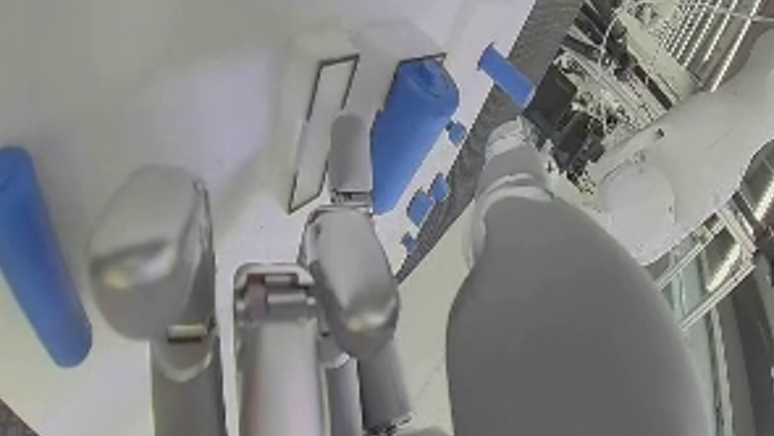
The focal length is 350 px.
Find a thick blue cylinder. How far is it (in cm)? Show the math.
Position in the image: (421, 101)
Endpoints: (377, 118), (428, 149)
Size in pixels = √((428 − 377)² + (149 − 118)²) = 60 px
Actual size ≈ 2.4 cm
Depth = focal length × actual size / size in pixels = 350 × 2.4 / 60 = 14.0 cm
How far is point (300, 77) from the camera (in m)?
0.101
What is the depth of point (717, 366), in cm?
164.4
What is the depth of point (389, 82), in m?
0.131
